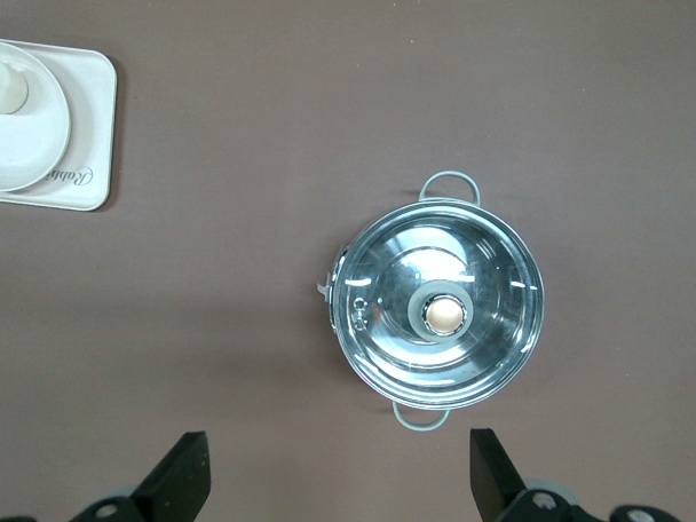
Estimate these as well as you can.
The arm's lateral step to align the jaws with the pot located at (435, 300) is 8.1cm right.
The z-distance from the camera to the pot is 44.8cm.
